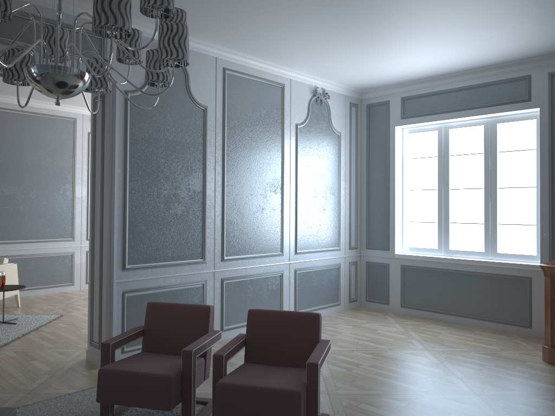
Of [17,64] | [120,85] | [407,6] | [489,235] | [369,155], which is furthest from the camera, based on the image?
[369,155]

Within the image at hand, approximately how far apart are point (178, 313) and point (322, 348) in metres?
0.97

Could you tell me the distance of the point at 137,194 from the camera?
12.8 ft

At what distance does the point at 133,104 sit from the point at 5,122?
5.48 metres

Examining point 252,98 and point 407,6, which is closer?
point 407,6

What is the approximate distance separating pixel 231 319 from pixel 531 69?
3.85 m

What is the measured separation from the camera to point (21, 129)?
6664mm

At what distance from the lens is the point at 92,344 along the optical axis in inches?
151

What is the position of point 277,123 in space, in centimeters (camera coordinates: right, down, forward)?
(0, -80, 509)

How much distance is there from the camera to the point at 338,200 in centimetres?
584

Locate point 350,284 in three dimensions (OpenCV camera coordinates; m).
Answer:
(0.91, 1.05, 5.97)

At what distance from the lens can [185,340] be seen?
9.87ft

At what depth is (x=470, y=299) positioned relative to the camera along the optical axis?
203 inches

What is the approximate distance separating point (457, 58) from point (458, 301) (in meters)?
2.57

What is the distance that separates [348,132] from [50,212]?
14.4 feet

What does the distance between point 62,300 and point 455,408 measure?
5.25 m

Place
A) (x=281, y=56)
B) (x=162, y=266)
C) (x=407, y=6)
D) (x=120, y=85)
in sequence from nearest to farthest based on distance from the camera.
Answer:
(x=407, y=6) < (x=120, y=85) < (x=162, y=266) < (x=281, y=56)

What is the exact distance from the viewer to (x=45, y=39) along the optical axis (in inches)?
85.1

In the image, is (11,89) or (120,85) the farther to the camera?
(11,89)

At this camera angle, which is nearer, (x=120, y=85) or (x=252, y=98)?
(x=120, y=85)

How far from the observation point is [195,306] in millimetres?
3051

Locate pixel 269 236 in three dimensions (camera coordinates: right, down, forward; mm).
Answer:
(-87, 387, 4980)

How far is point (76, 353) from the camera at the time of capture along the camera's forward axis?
13.4 ft
